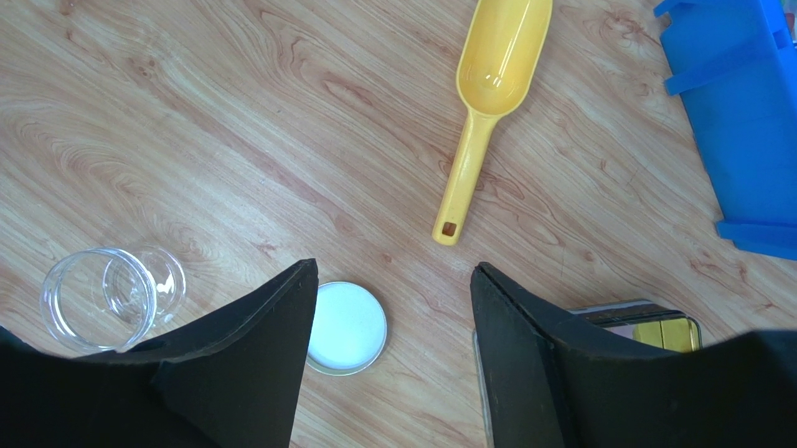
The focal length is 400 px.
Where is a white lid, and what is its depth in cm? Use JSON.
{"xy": [350, 322], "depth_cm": 36.6}
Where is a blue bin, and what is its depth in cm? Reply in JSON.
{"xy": [726, 39], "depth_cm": 28.3}
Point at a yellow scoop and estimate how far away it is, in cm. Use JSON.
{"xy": [510, 22], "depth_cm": 32.7}
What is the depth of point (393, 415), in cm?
37.1
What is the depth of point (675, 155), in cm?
36.0
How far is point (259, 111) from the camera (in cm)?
36.1
